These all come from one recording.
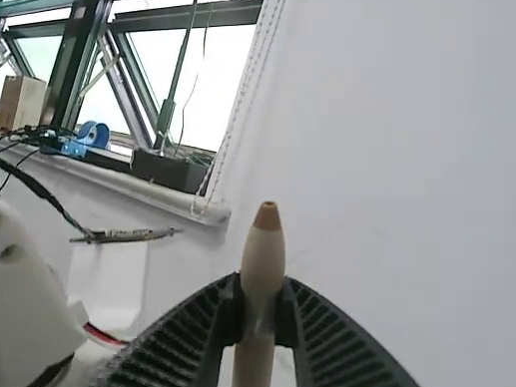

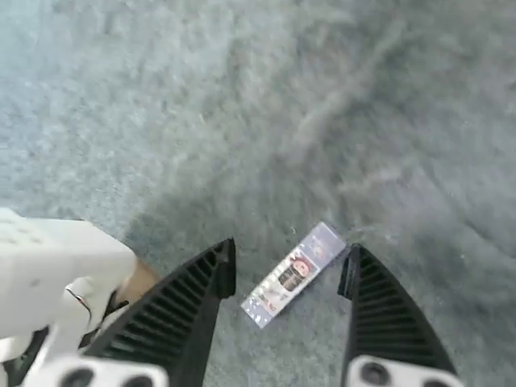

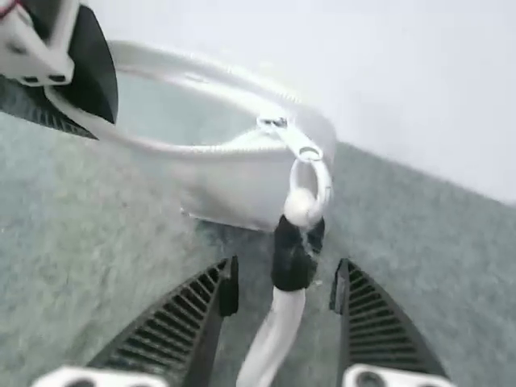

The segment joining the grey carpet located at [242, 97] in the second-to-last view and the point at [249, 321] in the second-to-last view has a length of 0.127 m.
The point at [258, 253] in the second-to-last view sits 0.200 m from the camera.
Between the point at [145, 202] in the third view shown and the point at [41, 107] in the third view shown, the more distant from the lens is the point at [145, 202] in the third view shown.
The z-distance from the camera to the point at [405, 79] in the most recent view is 0.389 m.
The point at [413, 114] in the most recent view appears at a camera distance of 0.399 m.
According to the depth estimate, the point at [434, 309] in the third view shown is 0.276 m from the camera.
